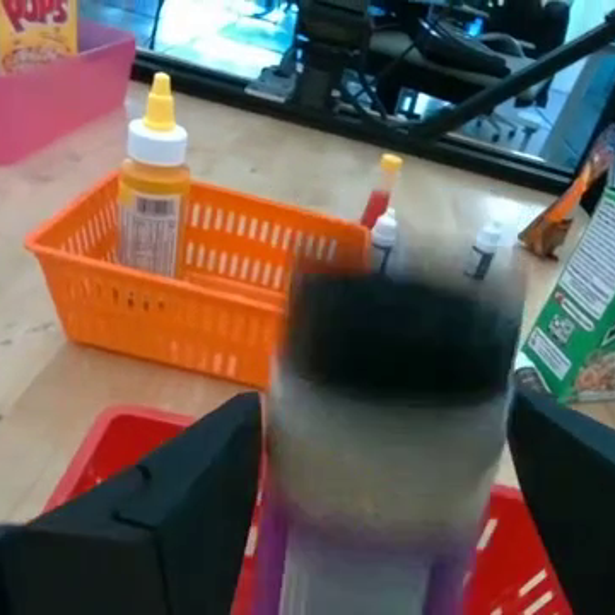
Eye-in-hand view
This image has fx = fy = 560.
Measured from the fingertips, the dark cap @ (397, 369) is 29 mm away.
